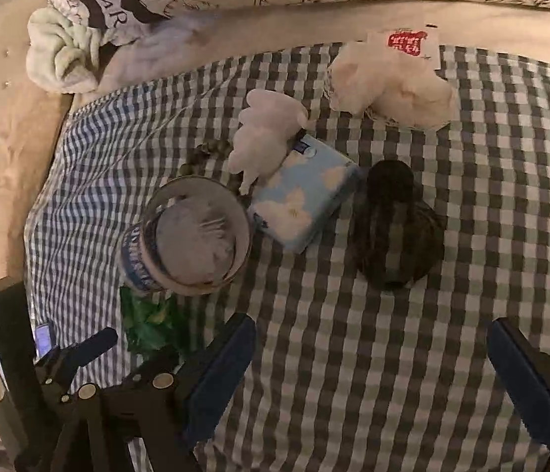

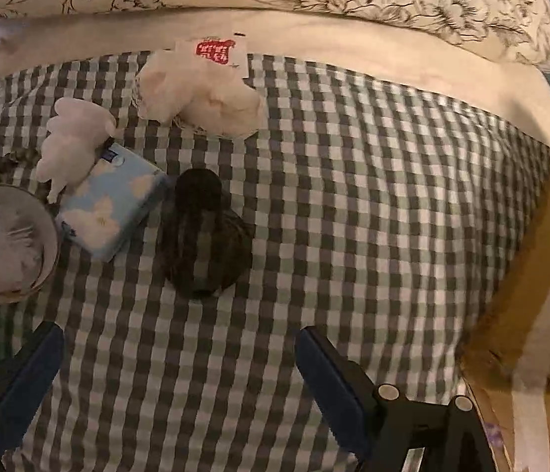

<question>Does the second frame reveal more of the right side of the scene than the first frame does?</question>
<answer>yes</answer>
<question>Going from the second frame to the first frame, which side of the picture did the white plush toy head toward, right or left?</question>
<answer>right</answer>
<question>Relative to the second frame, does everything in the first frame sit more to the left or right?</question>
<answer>right</answer>
